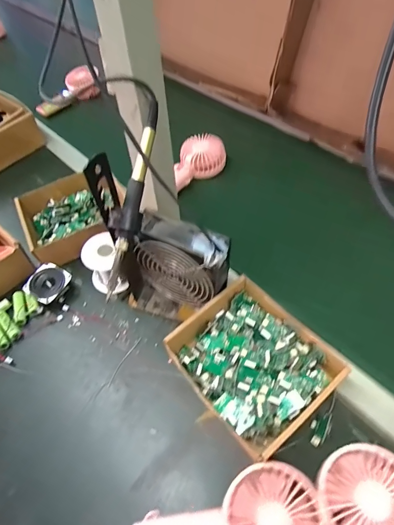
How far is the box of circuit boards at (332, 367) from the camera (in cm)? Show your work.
Edges: (197, 310), (307, 420)
Actual size parallel to the image plane ~ 18.5 cm
Size in pixels = sqrt((307 - 197)**2 + (420 - 310)**2) = 156 px
Focal length ~ 340 px
Distance from the camera = focal length * actual size / size in pixels = 340 * 18.5 / 156 = 40.3 cm
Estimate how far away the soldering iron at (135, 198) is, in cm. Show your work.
Edges: (157, 105), (106, 300)
Actual size parallel to the image plane ~ 20.6 cm
Size in pixels = sqrt((157 - 106)**2 + (300 - 105)**2) = 202 px
Distance from the camera = focal length * actual size / size in pixels = 340 * 20.6 / 202 = 34.7 cm
